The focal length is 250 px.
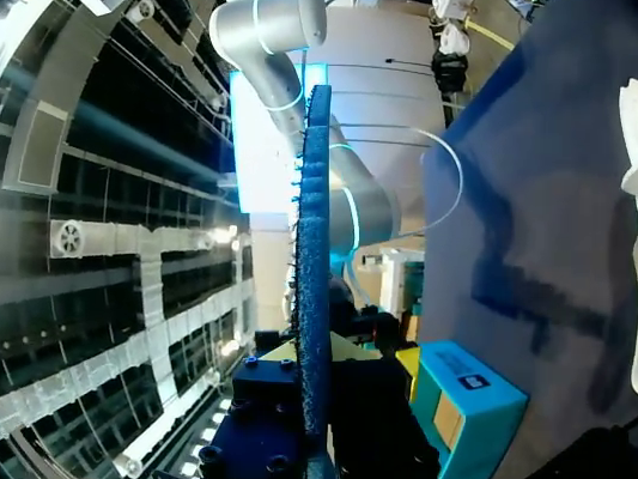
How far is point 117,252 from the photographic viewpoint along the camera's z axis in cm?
330.7

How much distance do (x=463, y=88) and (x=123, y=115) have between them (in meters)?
4.93

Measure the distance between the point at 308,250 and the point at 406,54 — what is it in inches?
106.79

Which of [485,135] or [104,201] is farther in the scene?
[104,201]

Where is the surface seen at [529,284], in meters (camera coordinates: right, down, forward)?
(0.372, 0.080, 0.328)

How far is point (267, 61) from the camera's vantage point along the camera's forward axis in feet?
1.11

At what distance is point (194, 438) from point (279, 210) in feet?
18.19

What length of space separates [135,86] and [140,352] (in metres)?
4.87

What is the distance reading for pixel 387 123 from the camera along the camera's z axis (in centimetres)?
203.6

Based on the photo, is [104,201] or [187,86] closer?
[104,201]

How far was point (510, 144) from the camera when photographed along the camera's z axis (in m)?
0.37

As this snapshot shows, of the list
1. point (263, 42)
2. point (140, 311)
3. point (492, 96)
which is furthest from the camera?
point (140, 311)

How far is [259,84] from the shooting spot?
1.230ft

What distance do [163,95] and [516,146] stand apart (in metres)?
5.64

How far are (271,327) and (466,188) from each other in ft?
7.77

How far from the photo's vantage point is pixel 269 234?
229.0 centimetres

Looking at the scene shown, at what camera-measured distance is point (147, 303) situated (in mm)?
3847

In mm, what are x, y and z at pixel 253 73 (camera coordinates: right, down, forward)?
(-113, -283, 355)

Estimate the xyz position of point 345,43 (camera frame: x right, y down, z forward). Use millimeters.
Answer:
(258, -1923, 1935)

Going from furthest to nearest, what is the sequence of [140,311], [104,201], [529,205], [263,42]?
[140,311] → [104,201] → [529,205] → [263,42]

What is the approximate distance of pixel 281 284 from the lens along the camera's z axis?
2386 mm

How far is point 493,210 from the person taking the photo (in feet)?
1.51
